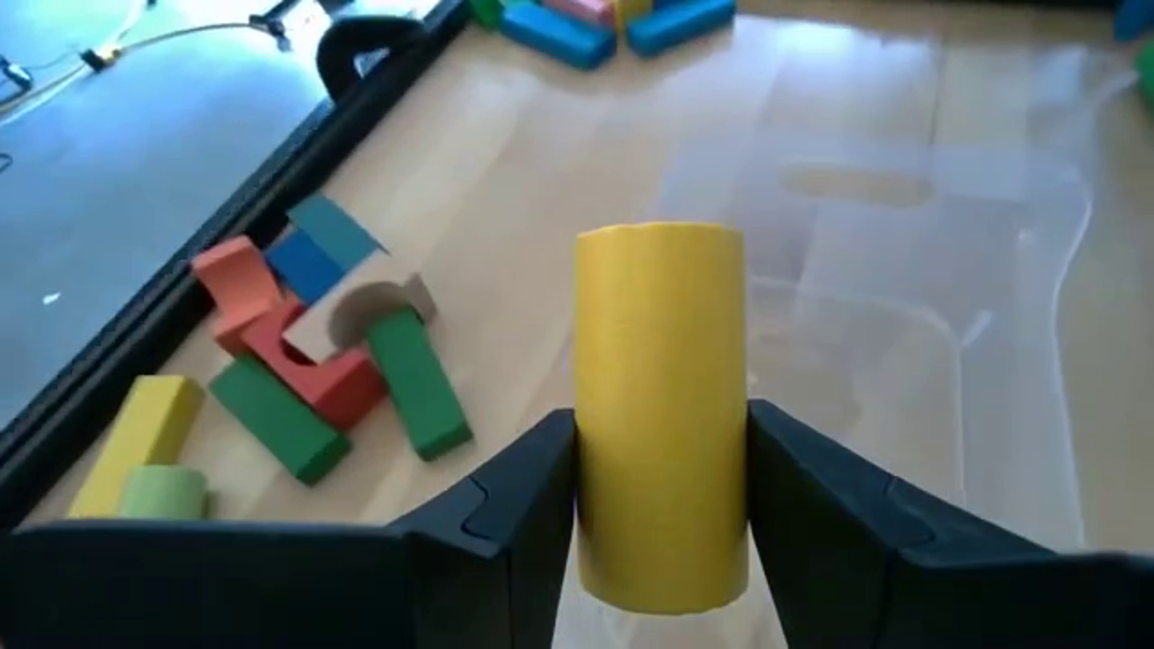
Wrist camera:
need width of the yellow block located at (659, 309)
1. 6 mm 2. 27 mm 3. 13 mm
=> 2
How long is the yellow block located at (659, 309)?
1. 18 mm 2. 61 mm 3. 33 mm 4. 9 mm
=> 2
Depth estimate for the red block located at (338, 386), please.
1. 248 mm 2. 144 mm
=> 1
